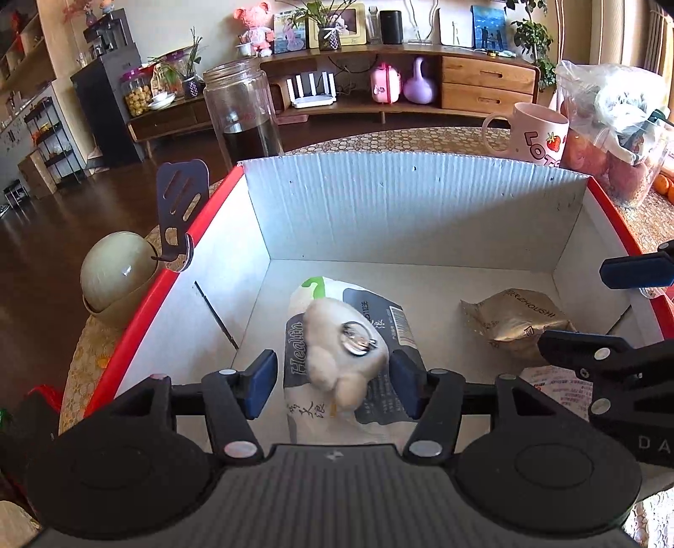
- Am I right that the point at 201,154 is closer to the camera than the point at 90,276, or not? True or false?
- False.
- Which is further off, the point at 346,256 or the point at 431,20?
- The point at 431,20 is deeper.
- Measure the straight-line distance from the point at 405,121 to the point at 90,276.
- The distance is about 5.6 feet.
